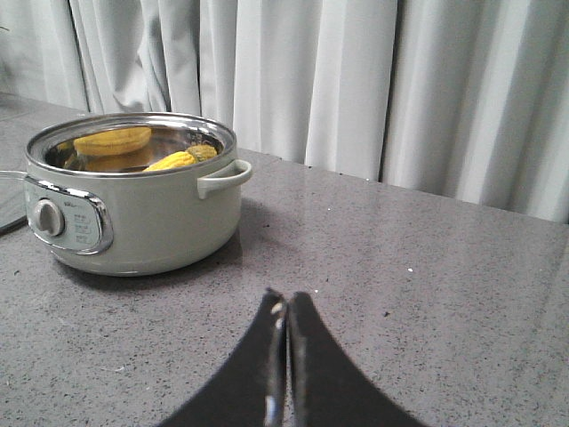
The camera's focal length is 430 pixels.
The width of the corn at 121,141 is 1.3 inches.
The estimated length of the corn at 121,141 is 3.9 inches.
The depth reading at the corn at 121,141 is 23.9 inches.
